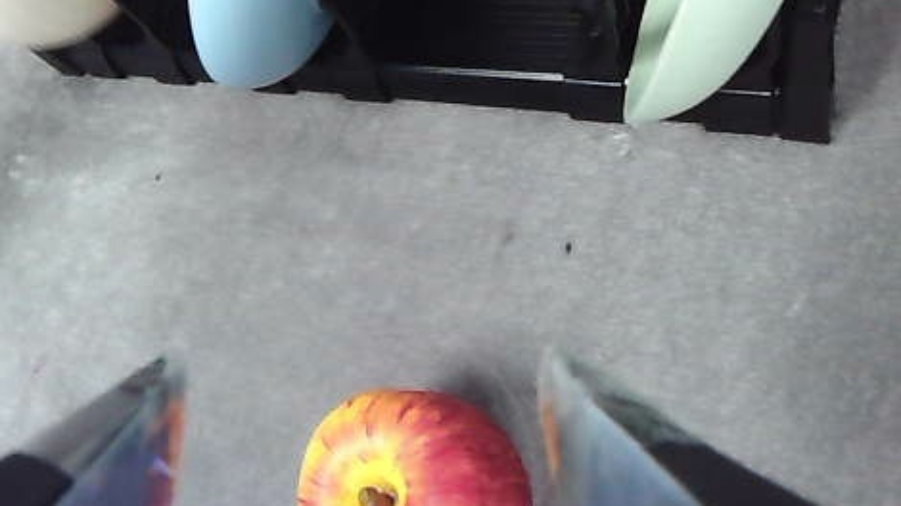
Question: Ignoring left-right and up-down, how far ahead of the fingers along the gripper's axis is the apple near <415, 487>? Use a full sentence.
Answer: Along where the gripper points, the separation between its tips and the apple near <415, 487> is 3.6 inches.

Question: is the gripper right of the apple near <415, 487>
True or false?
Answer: False.

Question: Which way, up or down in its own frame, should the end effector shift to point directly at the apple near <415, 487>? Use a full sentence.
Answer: For pointing at the apple near <415, 487>, the required vertical shift in the end effector's frame is down.

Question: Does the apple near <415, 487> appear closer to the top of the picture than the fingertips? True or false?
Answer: False.

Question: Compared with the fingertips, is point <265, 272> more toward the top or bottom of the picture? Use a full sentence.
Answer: Point <265, 272> is nearer the top of the picture than the fingertips.

